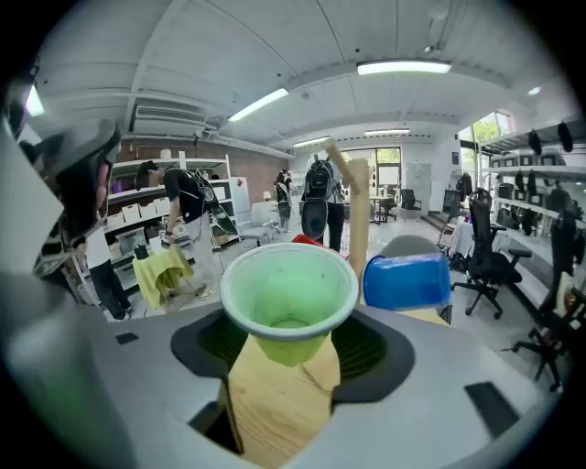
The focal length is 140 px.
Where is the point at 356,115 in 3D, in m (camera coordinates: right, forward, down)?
(1.684, 2.700, -2.961)

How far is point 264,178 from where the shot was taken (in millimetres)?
4795

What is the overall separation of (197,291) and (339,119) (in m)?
4.76

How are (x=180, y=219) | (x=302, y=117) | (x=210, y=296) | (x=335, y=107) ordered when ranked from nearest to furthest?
(x=210, y=296)
(x=180, y=219)
(x=335, y=107)
(x=302, y=117)

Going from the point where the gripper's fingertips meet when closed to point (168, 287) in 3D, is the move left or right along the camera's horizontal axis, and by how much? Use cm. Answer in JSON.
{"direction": "left", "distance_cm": 154.7}

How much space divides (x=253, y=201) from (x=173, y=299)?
3.65 meters

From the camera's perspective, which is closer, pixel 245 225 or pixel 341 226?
pixel 341 226

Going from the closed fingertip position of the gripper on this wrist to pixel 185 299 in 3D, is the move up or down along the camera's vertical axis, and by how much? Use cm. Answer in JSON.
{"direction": "down", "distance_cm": 75.7}

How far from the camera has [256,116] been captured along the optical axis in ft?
8.81

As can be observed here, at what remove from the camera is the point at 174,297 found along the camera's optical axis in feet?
4.48

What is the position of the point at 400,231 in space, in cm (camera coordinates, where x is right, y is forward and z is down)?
(278.0, 295.8, -3.6)

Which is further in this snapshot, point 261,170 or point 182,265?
point 261,170

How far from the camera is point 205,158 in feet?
9.38

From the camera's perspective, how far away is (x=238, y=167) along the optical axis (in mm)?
3794

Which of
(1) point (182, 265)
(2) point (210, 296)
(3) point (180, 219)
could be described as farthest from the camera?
(3) point (180, 219)

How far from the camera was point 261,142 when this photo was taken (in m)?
4.38

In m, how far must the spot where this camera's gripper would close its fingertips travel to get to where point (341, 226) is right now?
1.70

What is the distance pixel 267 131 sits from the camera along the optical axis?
357.6 centimetres

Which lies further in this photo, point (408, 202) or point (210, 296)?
point (408, 202)

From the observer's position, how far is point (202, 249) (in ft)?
4.34

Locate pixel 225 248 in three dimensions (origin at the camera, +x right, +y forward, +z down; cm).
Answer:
(-142.2, 289.7, 35.3)

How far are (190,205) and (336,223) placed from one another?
1.60 metres

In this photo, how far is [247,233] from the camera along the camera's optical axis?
233.3 cm

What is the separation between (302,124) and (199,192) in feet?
11.88

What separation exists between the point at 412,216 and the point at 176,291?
658.5 cm

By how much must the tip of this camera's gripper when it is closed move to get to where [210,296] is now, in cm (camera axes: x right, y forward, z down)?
(-94.9, 133.8, 70.9)

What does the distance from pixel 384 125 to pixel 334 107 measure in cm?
168.3
